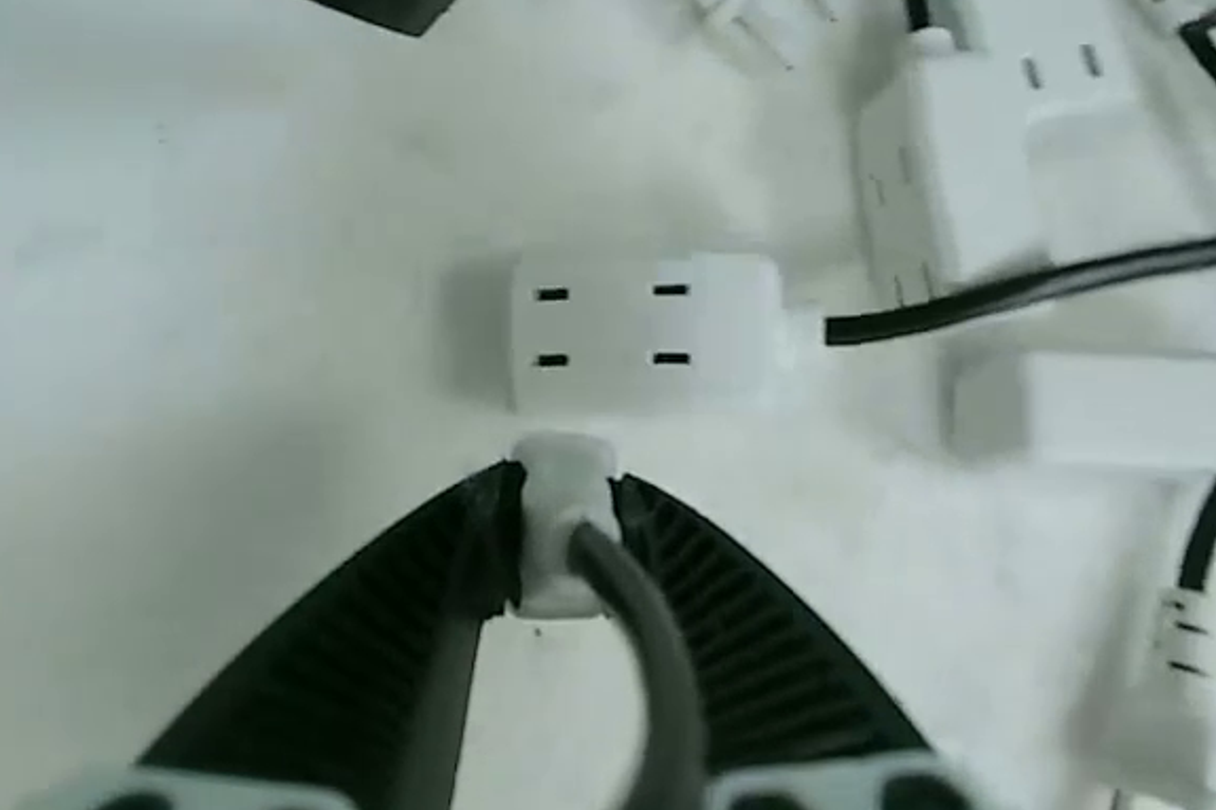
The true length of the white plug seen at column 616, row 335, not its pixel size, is 2.0 inches.
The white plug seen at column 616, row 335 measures 1.1 inches across.
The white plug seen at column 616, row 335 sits 7.0 inches from the camera.
